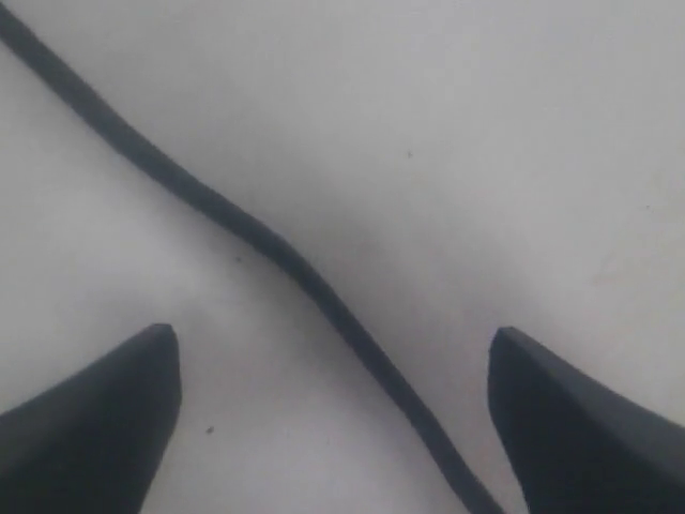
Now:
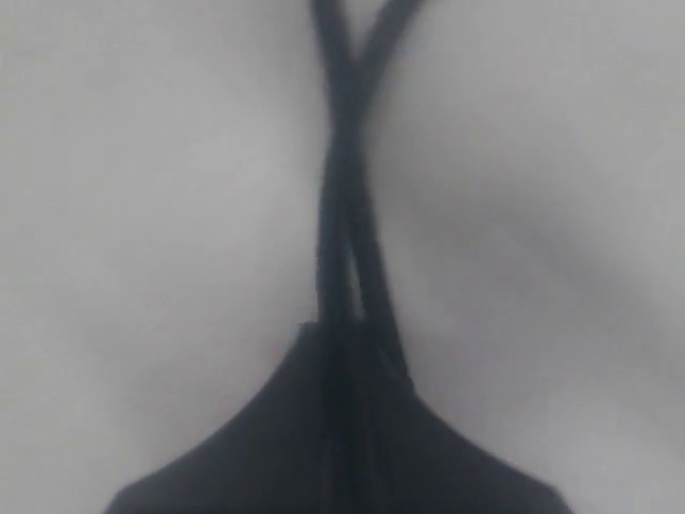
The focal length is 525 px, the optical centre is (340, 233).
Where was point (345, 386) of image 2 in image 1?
on the gripper
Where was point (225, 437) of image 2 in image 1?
on the gripper
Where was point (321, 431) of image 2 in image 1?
on the gripper
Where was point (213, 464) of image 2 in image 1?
on the gripper
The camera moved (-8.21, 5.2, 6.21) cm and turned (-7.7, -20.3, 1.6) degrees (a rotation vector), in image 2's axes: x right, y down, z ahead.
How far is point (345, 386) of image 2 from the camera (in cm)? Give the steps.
Same point in image 1: it moves with the camera, so can't triangulate
Depth by eye: about 9.9 cm
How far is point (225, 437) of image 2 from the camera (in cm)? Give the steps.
Same point in image 1: it moves with the camera, so can't triangulate
Depth by eye: about 7.1 cm
